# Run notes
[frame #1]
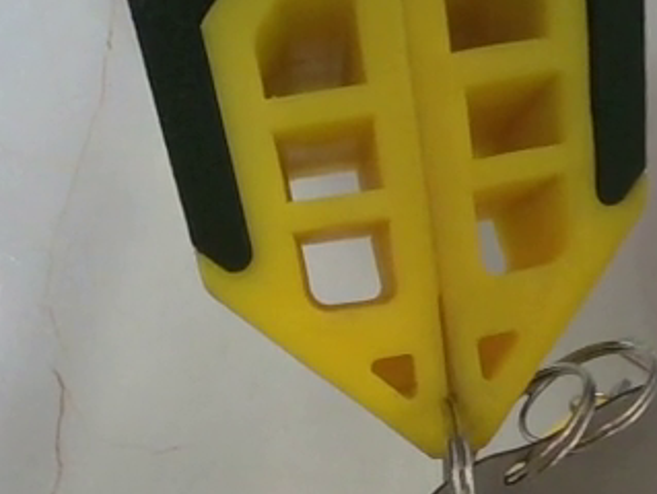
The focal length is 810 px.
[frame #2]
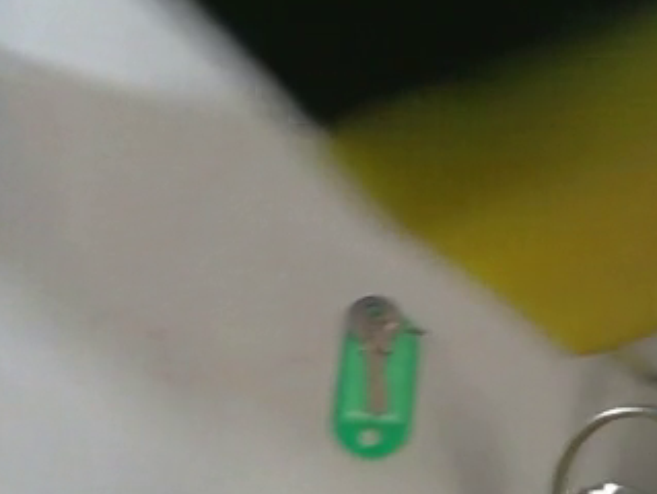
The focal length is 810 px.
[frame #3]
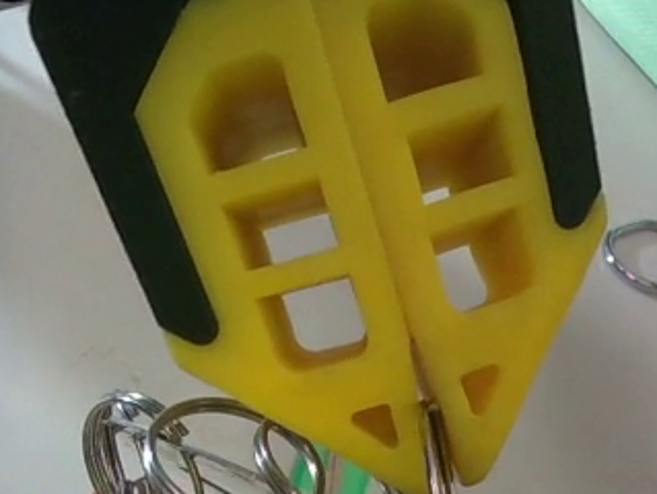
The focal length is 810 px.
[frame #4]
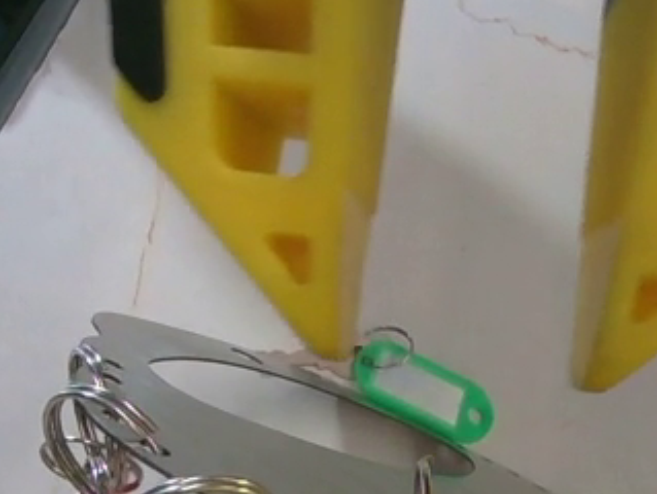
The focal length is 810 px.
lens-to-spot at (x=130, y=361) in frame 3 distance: 26.0 centimeters
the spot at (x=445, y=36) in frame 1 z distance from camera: 8.5 centimeters
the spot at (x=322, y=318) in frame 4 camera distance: 9.2 centimeters
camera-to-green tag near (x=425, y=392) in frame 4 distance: 25.4 centimeters
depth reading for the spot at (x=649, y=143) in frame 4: 8.1 centimeters
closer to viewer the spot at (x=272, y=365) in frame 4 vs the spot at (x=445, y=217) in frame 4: the spot at (x=272, y=365) in frame 4
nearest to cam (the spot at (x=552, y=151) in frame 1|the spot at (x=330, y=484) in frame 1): the spot at (x=552, y=151) in frame 1
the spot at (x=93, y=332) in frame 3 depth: 26.4 centimeters
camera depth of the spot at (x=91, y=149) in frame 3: 8.5 centimeters
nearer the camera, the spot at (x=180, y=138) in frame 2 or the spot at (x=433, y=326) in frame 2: the spot at (x=433, y=326) in frame 2
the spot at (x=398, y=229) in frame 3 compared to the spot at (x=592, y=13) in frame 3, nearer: the spot at (x=398, y=229) in frame 3
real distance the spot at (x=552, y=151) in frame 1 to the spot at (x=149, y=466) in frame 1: 17.2 centimeters
